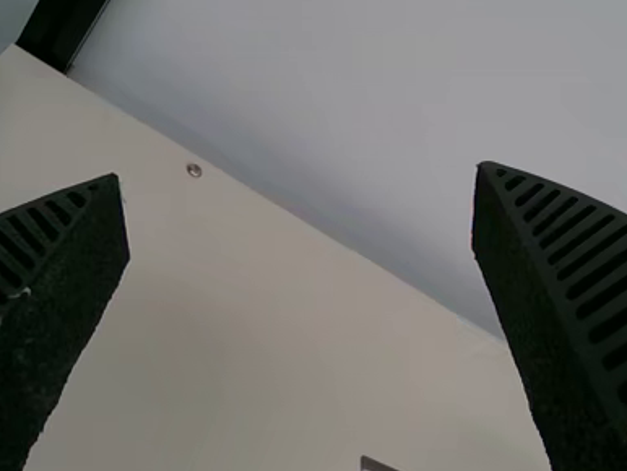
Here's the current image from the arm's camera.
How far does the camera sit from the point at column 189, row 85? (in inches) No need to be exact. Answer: 22 inches
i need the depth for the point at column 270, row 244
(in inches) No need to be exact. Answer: 21 inches
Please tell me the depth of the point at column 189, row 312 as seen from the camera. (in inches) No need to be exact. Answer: 18 inches
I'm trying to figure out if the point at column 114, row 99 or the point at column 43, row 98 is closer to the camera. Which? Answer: the point at column 43, row 98
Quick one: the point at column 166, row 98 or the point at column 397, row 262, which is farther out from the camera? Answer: the point at column 397, row 262
